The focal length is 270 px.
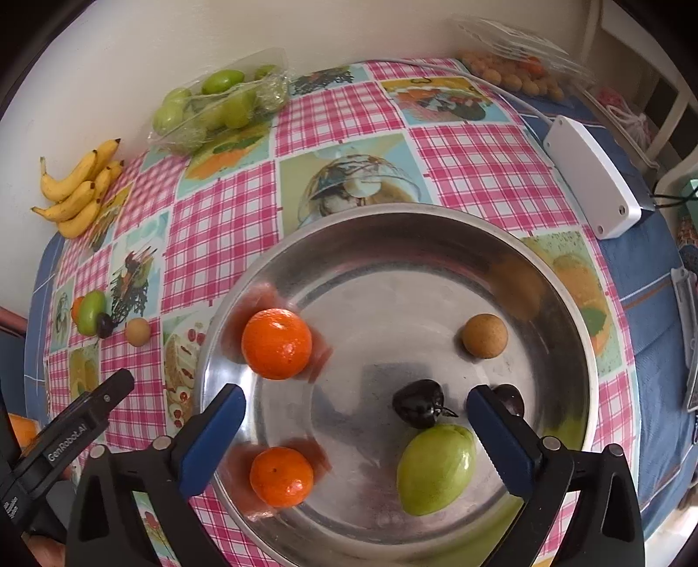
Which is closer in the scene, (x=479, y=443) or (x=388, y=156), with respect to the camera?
(x=479, y=443)

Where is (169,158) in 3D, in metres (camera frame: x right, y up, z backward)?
(-0.261, 0.210, -0.268)

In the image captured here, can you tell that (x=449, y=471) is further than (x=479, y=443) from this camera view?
No

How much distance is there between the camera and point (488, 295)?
0.153 meters

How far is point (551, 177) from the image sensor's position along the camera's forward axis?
0.174m

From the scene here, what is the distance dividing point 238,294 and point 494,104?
1.049 feet

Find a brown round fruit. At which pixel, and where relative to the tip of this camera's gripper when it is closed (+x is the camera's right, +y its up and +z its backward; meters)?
(484, 336), offset (0.070, 0.021, -0.003)

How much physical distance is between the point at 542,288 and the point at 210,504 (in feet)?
0.900

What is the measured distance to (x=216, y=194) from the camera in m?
0.218

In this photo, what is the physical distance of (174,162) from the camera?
0.855ft

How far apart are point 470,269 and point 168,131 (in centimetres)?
34.1

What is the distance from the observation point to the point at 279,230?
195mm

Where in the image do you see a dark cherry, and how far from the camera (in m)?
[416,403], 0.128 m

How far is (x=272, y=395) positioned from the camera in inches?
6.31

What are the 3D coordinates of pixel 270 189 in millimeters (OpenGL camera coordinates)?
(-72, 101, -207)

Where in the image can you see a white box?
(588, 174)

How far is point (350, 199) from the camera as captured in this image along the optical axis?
7.56 inches

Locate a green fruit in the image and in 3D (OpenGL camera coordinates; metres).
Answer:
[436, 469], at (0.038, -0.075, -0.104)

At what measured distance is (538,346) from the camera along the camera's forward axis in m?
0.136

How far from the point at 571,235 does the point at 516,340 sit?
0.111m

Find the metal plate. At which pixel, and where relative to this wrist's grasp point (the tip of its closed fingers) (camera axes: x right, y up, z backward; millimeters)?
[392, 244], offset (23, 75, -31)
